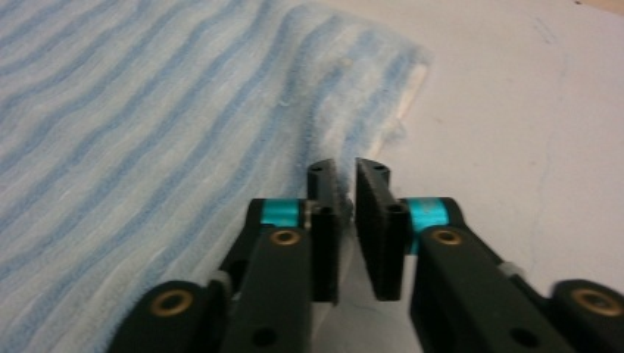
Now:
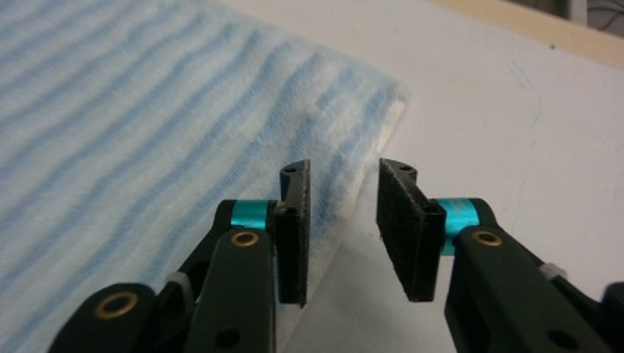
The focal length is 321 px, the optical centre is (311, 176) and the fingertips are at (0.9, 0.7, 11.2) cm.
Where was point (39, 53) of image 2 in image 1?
[50, 27]
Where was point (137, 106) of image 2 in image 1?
[156, 77]
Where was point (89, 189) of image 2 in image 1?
[118, 162]
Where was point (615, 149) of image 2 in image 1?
out of view
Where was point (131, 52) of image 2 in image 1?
[143, 22]
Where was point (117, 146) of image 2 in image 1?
[141, 118]
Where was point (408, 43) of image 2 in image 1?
[428, 6]
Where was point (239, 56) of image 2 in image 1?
[254, 22]
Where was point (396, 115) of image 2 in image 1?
[419, 79]
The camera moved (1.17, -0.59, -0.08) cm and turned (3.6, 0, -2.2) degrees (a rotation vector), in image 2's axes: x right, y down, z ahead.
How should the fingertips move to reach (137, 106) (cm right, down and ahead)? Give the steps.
Match in image 1: (156, 77)
Lens distortion: small
With the camera's turn undone = (156, 77) rotated by (-3.6, 0, 2.2) degrees = (162, 93)
Shift in x = 162 - 137 = 25 px
Pixels from centre = 162 - 311 = -149 px
Depth = (focal length * move right - pixels from centre * move ahead) / shift = (321 * 1.17 - (-149) * (-0.08)) / 25 = (375.57 - 11.92) / 25 = 363.65 / 25 = 14.5 cm
Right of the camera = (x - centre x) * depth / focal length = (137 - 311) * 14.5 / 321 = -7.9 cm
Down from the camera = (y - centre y) * depth / focal length = (106 - 176) * 14.5 / 321 = -3.2 cm
From the fingertips = (right, down, depth) - fingertips = (-7.9, -3.2, 14.5) - (0.9, 0.7, 11.2) = (-8.8, -3.9, 3.3) cm
Between the fingers? no
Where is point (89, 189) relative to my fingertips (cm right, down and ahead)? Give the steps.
Match in image 1: (118, 162)
Lens distortion: small
With the camera's turn undone = (118, 162) rotated by (-3.6, 0, 2.2) degrees = (119, 175)
Shift in x = 119 - 89 = 30 px
Pixels from centre = 119 - 311 = -192 px
Depth = (focal length * move right - pixels from centre * move ahead) / shift = (321 * 1.17 - (-192) * (-0.08)) / 30 = (375.57 - 15.36) / 30 = 360.21 / 30 = 12.0 cm
Right of the camera = (x - centre x) * depth / focal length = (89 - 311) * 12.0 / 321 = -8.3 cm
Down from the camera = (y - centre y) * depth / focal length = (189 - 176) * 12.0 / 321 = 0.5 cm
From the fingertips = (right, down, depth) - fingertips = (-8.3, 0.5, 12.0) - (0.9, 0.7, 11.2) = (-9.2, -0.2, 0.8) cm
Between the fingers? no
